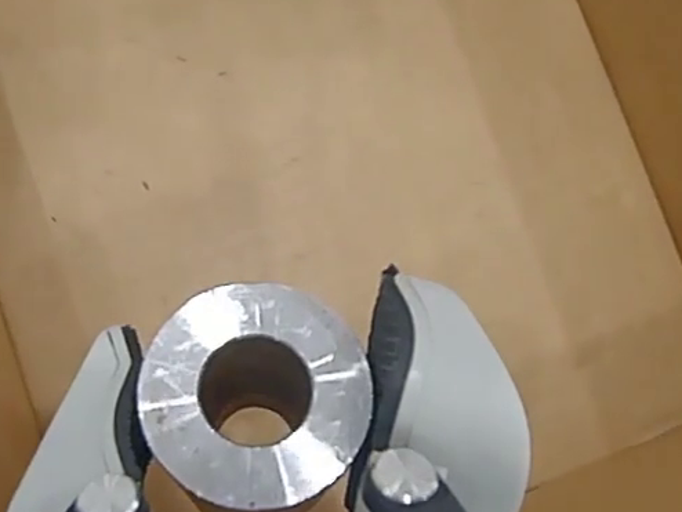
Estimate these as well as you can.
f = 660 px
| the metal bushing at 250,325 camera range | 113 mm. |
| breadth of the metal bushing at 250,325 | 38 mm. |
